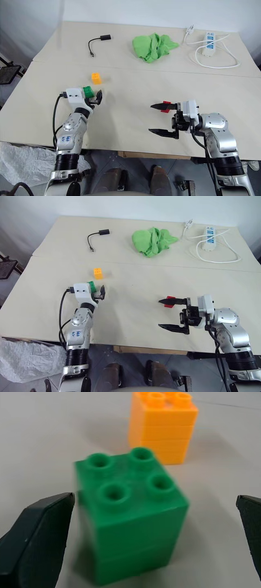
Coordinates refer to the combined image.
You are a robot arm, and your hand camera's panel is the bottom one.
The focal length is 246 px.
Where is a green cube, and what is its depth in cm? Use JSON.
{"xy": [131, 514], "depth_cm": 8.0}
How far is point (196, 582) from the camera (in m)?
0.104
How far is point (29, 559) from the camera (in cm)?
6.1
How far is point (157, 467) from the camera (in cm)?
9.6
